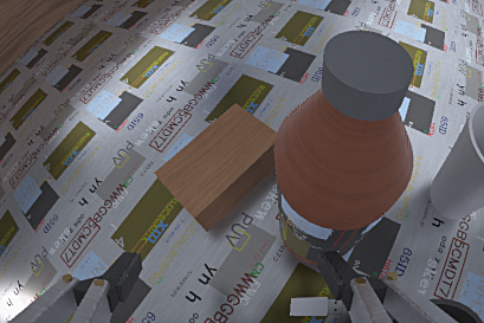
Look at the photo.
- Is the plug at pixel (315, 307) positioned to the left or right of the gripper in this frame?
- right
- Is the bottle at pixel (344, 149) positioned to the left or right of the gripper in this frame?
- right
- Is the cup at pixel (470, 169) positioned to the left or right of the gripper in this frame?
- right
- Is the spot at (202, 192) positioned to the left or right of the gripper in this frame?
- left
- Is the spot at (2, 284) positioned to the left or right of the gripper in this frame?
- left
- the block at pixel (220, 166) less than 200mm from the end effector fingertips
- yes
